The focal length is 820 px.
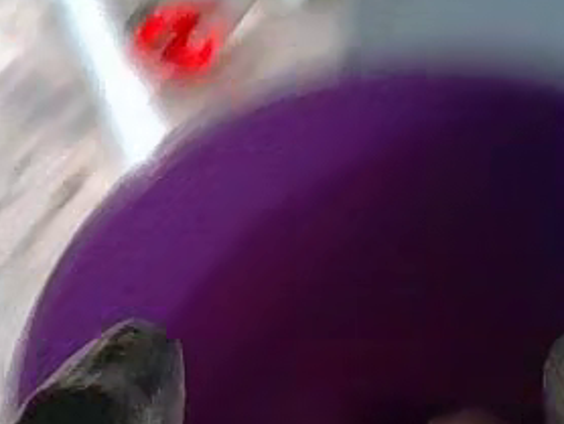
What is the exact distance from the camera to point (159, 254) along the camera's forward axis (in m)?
0.383

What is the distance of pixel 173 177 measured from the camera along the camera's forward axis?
37.4cm

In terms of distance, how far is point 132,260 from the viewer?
1.220 feet

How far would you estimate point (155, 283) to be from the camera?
38.5 cm
